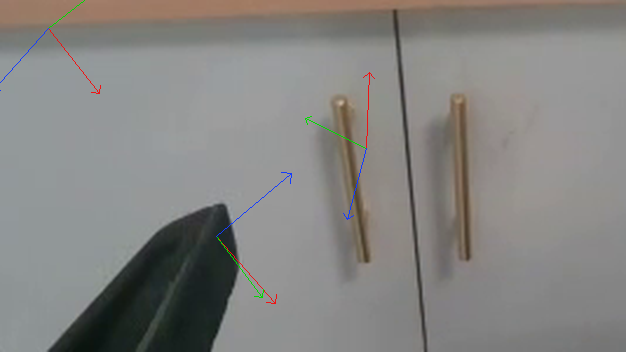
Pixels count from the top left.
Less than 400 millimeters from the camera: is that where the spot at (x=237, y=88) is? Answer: no
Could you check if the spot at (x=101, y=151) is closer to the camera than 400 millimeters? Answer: no
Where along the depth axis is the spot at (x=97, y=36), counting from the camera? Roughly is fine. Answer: about 551 millimeters
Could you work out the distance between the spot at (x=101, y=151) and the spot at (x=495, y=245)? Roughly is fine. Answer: about 310 millimeters
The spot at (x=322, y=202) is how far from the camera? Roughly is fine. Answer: about 615 millimeters
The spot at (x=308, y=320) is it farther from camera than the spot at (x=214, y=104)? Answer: yes
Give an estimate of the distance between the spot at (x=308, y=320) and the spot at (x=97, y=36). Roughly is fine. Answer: about 296 millimeters
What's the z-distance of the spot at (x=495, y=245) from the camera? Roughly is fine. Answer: about 627 millimeters
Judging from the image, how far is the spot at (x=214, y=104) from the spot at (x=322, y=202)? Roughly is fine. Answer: about 111 millimeters
